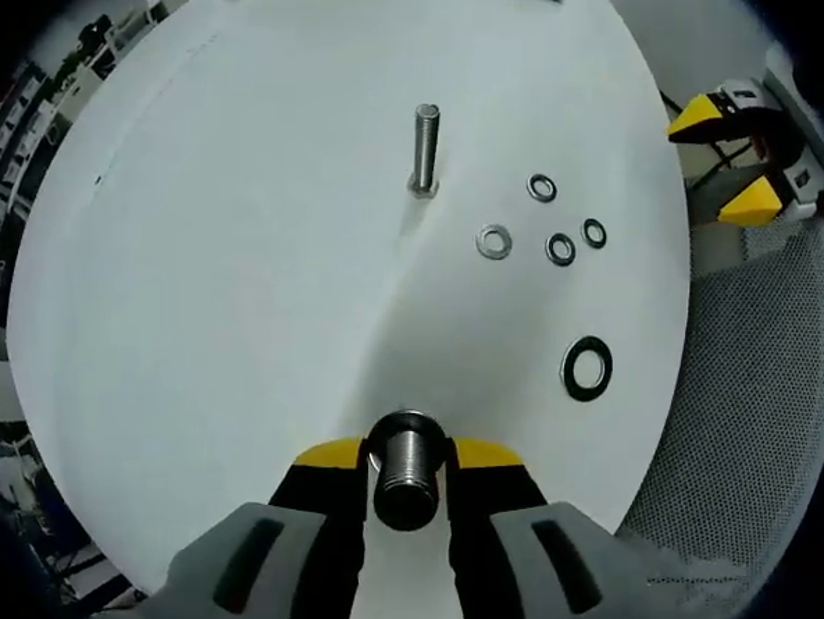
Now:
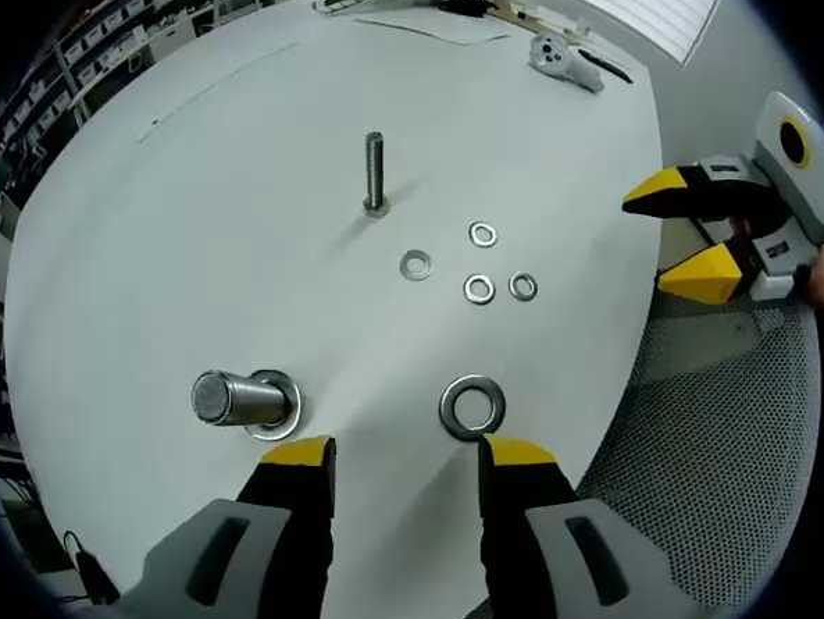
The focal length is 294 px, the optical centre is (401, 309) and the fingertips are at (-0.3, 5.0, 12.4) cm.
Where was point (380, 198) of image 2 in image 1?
[429, 177]
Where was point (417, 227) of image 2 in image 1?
[479, 199]
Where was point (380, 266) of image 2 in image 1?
[460, 252]
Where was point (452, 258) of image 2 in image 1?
[524, 222]
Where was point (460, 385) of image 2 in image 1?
[574, 349]
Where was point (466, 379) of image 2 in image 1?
[577, 342]
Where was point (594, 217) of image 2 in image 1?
[619, 139]
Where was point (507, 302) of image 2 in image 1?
[587, 254]
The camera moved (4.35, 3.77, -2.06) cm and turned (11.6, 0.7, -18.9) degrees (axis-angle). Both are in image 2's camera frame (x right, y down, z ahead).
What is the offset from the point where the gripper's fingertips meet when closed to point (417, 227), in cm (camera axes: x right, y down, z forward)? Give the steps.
In image 1: (479, 199)
Lens distortion: too large to triangulate
Depth by eye ~ 18.2 cm
Right of the camera = (x - centre x) * depth / focal length = (417 - 401) * 18.2 / 294 = 1.0 cm
Down from the camera = (y - centre y) * depth / focal length = (227 - 309) * 18.2 / 294 = -5.1 cm
Offset = (right, down, depth) - fingertips = (1.0, -5.1, 18.2) - (-0.3, 5.0, 12.4) = (1.3, -10.1, 5.8) cm
Is that point where the fingertips would close? no
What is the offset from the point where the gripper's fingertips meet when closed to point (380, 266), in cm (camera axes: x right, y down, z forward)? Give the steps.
In image 1: (460, 252)
Lens distortion: small
Without the rotation = (460, 252) rotated by (-11.6, -0.7, 18.9) degrees = (461, 332)
Shift in x = 461 - 380 = 81 px
Pixels from centre = 461 - 401 = 60 px
Depth = (focal length * move right - pixels from centre * move ahead) / shift = (294 * 4.35 - 60 * (-2.06)) / 81 = (1278.9 - (-123.6)) / 81 = 1402.5 / 81 = 17.3 cm
Right of the camera = (x - centre x) * depth / focal length = (380 - 401) * 17.3 / 294 = -1.2 cm
Down from the camera = (y - centre y) * depth / focal length = (266 - 309) * 17.3 / 294 = -2.5 cm
Offset = (right, down, depth) - fingertips = (-1.2, -2.5, 17.3) - (-0.3, 5.0, 12.4) = (-0.9, -7.5, 4.9) cm
Is that point where the fingertips would close? no
